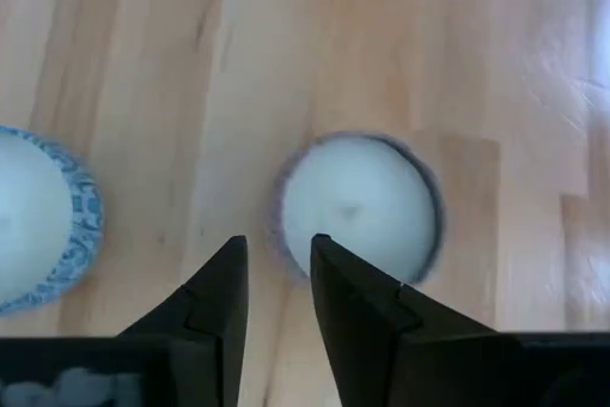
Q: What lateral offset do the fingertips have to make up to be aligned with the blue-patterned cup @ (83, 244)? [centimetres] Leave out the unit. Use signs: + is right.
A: -6.5
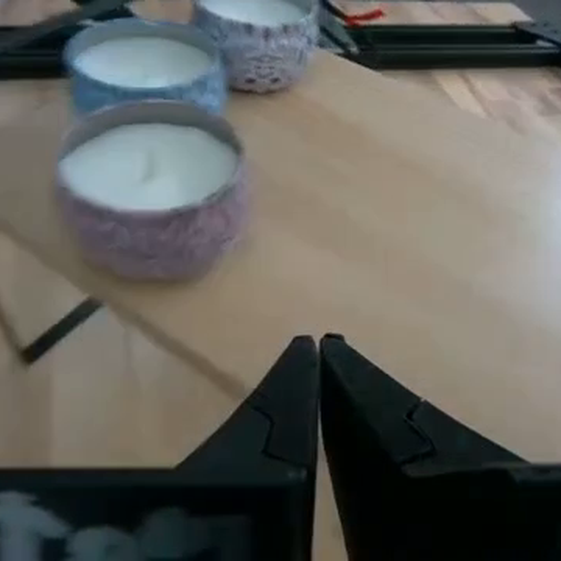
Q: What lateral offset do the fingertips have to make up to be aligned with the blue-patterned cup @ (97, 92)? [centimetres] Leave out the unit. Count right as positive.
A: -7.6
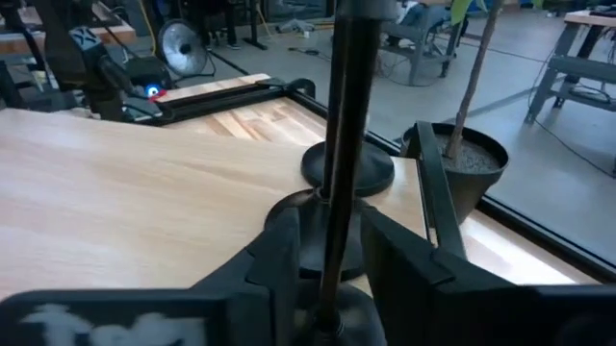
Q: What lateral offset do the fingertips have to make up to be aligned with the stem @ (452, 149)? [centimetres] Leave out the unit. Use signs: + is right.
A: +16.4
